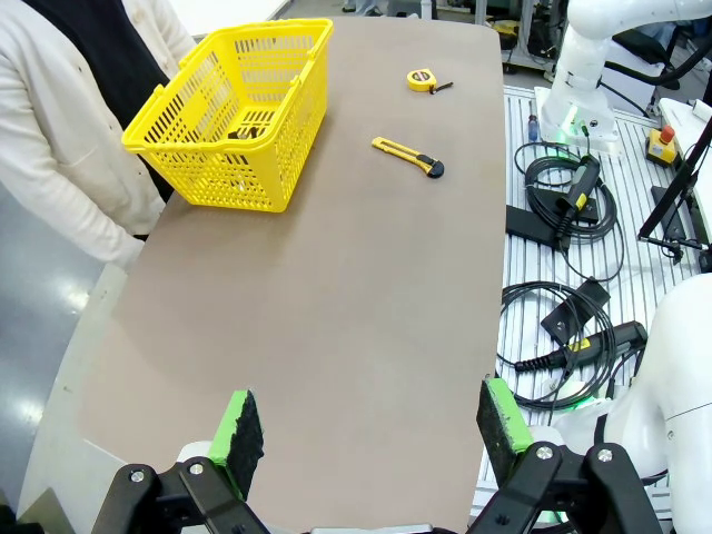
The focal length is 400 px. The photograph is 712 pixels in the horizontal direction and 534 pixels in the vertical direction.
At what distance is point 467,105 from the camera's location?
2.461 ft

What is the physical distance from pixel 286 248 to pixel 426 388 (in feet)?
0.972

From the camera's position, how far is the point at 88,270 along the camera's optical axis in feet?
5.870

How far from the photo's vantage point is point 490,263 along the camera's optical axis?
0.567 m

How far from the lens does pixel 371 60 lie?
861mm

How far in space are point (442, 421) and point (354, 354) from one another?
0.144 m

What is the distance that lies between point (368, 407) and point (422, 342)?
11.1cm

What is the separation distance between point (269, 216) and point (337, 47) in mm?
552

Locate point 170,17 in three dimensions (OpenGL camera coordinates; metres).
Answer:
(-0.394, 0.544, -0.680)

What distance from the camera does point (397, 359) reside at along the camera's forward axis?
0.510 m

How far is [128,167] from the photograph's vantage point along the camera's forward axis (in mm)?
644

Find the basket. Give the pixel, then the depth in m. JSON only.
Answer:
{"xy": [179, 145], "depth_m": 0.484}

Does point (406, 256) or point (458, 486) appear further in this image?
point (406, 256)

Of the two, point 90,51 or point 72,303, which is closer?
point 90,51

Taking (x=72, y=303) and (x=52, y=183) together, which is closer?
(x=52, y=183)

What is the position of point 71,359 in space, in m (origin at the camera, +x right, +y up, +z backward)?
(-1.317, -0.418, -1.520)

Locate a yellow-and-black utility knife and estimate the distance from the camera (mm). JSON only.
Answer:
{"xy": [407, 157], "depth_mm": 676}

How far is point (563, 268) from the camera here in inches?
27.86

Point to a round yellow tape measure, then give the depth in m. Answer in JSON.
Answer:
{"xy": [422, 78], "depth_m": 0.773}

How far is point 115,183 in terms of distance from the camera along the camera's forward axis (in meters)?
0.645
